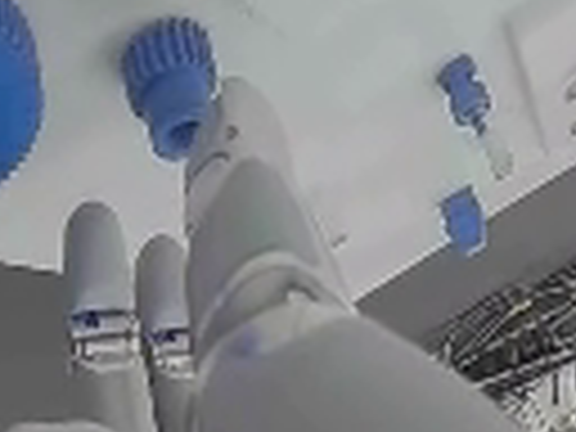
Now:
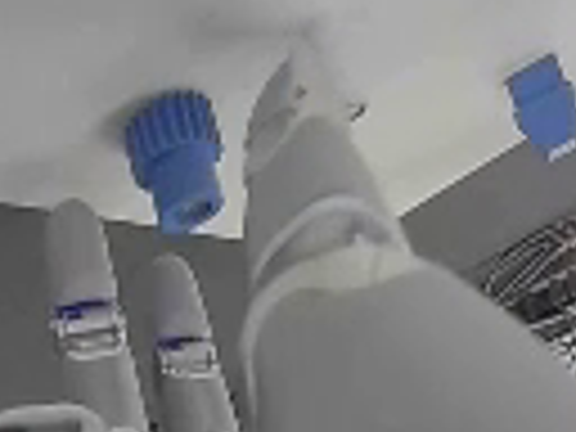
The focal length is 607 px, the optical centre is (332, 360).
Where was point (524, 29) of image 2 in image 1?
[449, 171]
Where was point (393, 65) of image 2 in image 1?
[361, 206]
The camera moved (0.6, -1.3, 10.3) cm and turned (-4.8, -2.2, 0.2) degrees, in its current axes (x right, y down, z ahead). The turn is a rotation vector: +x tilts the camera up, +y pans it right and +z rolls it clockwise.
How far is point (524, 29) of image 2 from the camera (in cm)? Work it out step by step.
In image 1: (449, 171)
Lens distortion: too large to triangulate
Estimated depth ~ 16.2 cm
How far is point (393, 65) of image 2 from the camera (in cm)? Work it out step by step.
In image 1: (361, 206)
Lens distortion: too large to triangulate
Estimated depth ~ 15.4 cm
